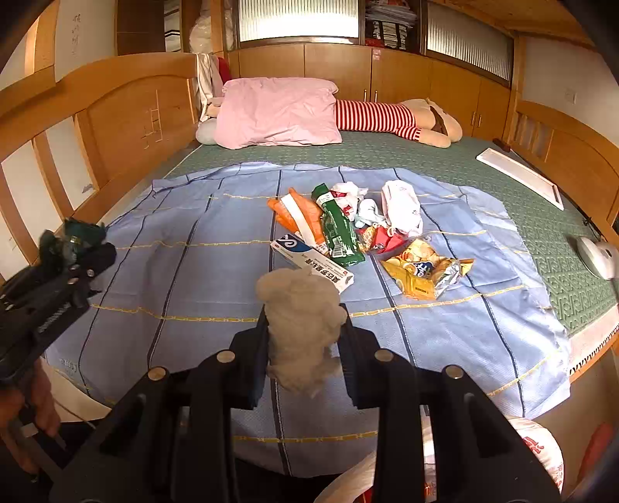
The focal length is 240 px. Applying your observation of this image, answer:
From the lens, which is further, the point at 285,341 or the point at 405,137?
the point at 405,137

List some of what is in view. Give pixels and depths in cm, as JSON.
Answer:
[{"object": "green wrapper", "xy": [339, 228], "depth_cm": 36.0}, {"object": "toothpaste box", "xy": [313, 261], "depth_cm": 34.3}, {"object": "wooden headboard", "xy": [128, 112], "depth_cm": 47.7}, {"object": "white bag", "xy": [402, 209], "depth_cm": 35.6}, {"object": "green mat", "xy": [426, 155], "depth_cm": 78.5}, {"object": "pink pillow", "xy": [275, 112], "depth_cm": 80.3}]

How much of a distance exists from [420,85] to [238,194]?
132.3 centimetres

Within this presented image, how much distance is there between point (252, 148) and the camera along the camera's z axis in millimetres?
814

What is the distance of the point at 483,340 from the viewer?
0.825ft

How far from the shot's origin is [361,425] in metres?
0.20

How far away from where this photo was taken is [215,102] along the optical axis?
2.925ft

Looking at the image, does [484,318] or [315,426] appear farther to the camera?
[484,318]

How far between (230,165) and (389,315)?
2.154ft

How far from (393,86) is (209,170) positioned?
118.0cm

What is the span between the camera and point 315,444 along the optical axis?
187 mm

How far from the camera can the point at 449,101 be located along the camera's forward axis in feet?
3.56

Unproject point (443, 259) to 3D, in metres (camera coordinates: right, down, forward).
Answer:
(0.191, 0.011, 0.292)

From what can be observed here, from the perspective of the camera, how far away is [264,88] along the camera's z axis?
0.86 metres

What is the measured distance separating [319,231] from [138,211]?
0.49 metres

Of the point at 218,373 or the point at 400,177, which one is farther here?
the point at 400,177

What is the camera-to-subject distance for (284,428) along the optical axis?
0.651 feet

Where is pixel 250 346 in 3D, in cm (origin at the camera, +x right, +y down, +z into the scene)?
(-2.2, 3.6, 8.4)
